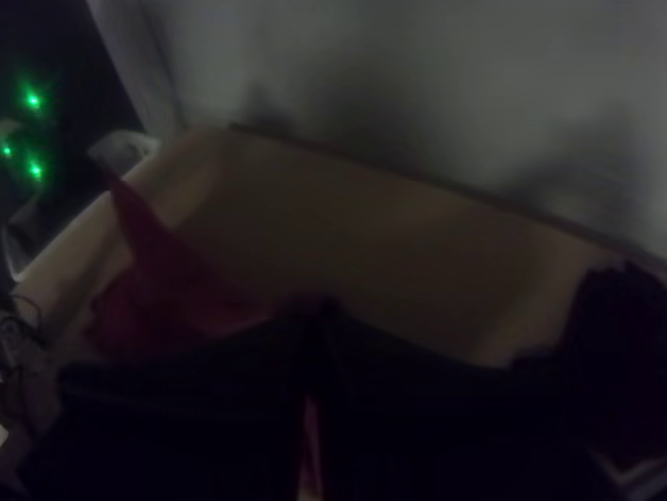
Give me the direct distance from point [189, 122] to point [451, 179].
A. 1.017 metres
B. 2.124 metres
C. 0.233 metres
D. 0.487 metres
A

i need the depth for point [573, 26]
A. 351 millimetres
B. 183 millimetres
A

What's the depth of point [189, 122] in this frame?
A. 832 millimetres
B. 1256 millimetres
B

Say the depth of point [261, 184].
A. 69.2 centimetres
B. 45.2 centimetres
A

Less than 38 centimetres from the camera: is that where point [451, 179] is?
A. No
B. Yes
A

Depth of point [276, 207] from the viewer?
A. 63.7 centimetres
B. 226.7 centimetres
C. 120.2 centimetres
A

